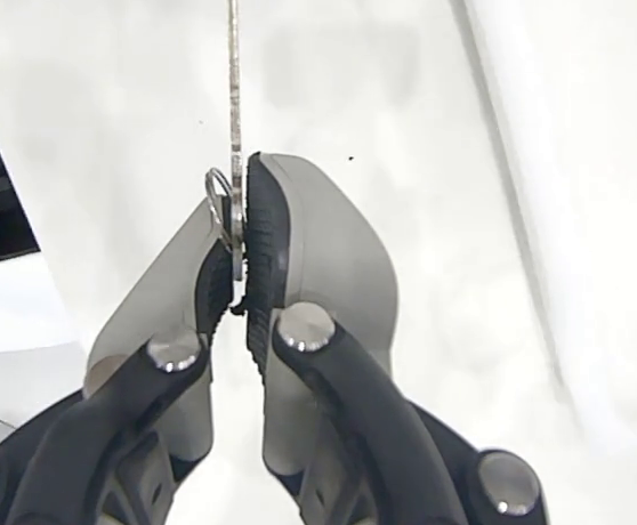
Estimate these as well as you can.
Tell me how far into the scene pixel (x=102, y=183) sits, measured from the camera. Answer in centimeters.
Close to 30.5 centimeters.
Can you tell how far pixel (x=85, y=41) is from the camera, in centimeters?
26.9 centimeters, roughly.
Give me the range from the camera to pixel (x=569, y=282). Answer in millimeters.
244 millimeters from the camera.
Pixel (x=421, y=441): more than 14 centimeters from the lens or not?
no
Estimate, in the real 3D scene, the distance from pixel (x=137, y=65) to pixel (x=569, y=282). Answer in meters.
About 0.232 meters, straight-line.
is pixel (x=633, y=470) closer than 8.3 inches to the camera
no
